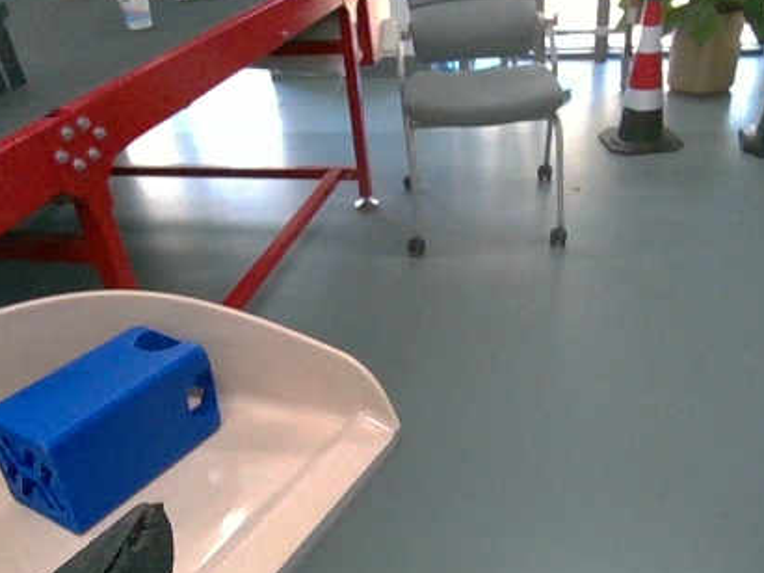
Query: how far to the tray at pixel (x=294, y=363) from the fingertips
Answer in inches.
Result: 9.6 inches in a straight line.
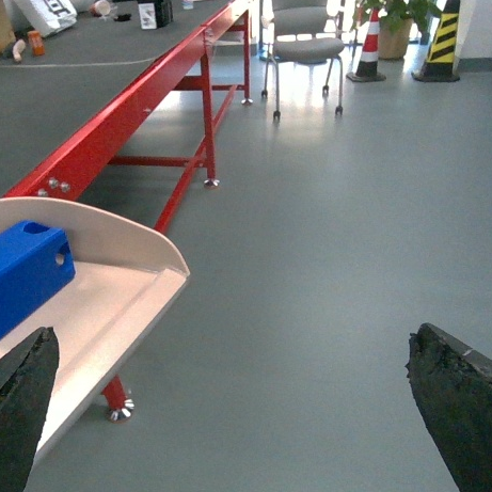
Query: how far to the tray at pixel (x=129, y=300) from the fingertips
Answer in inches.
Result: 8.7 inches in a straight line.
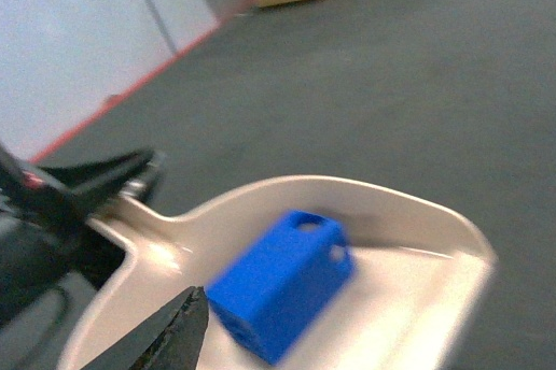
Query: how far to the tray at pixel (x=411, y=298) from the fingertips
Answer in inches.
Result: 6.2 inches in a straight line.
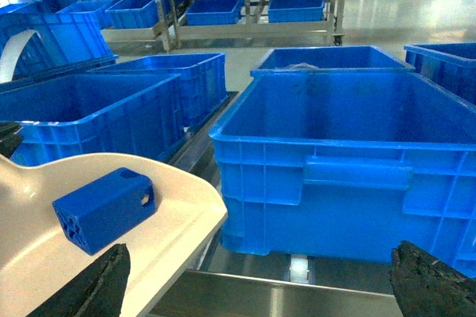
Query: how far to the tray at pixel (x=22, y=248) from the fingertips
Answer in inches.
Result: 11.0 inches in a straight line.
